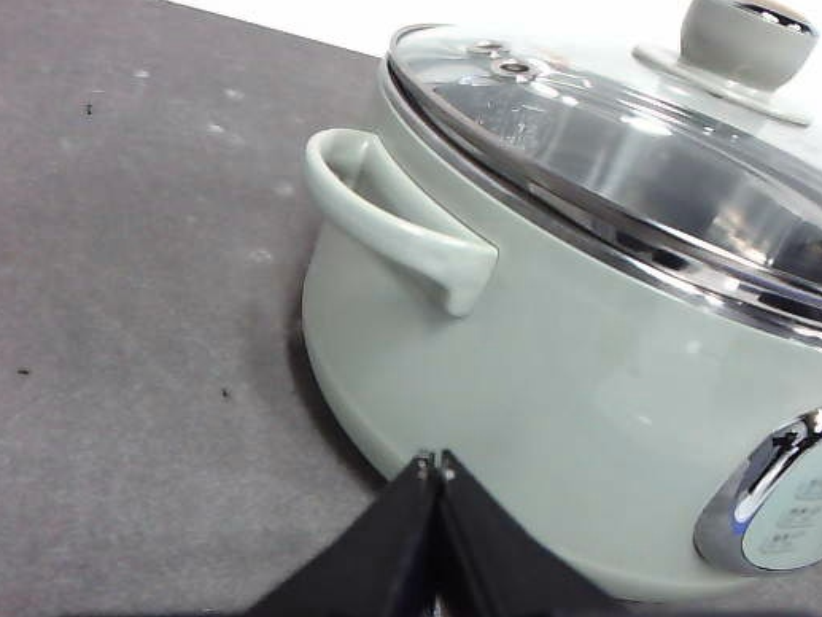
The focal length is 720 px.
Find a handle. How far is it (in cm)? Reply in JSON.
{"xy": [414, 232], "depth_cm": 19.3}
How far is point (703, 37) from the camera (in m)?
0.251
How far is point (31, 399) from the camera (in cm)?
26.0
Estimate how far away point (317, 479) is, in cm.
27.5
